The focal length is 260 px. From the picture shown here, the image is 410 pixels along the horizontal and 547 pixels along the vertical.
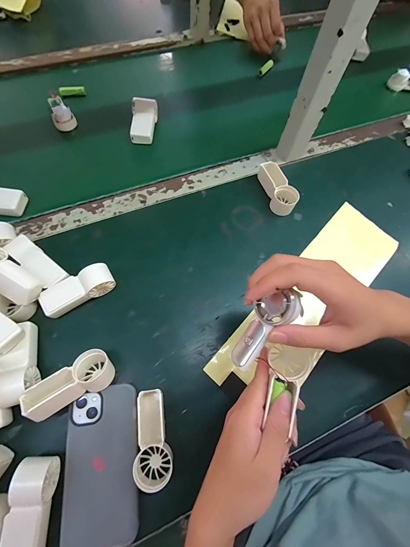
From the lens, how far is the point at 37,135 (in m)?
0.492

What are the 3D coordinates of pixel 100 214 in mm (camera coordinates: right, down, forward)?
(-171, -96, 418)

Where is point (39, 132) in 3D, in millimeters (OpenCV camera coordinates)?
(-319, -272, 493)

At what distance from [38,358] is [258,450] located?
0.930 feet

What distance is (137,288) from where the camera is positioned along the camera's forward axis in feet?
1.219

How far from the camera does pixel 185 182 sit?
457mm

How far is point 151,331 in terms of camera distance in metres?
0.346

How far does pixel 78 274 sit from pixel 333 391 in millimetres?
385

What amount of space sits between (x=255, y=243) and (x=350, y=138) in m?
0.333

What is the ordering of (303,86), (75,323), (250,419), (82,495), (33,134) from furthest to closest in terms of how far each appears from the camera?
1. (33,134)
2. (303,86)
3. (75,323)
4. (82,495)
5. (250,419)

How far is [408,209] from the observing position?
0.464 m

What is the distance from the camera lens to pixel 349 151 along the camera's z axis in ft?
1.657

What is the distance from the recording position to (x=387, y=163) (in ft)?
1.616

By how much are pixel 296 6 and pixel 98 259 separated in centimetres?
136.0

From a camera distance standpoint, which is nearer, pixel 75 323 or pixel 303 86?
pixel 75 323

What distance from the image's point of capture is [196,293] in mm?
374

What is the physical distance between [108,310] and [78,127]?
40.1 centimetres

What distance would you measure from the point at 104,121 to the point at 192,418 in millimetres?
581

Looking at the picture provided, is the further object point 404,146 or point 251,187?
point 404,146

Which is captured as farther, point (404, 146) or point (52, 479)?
point (404, 146)

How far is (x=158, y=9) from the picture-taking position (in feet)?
2.456

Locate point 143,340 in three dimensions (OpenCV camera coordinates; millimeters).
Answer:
(-83, 90, 341)

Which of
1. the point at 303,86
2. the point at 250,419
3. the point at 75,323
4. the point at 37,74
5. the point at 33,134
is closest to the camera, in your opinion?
the point at 250,419
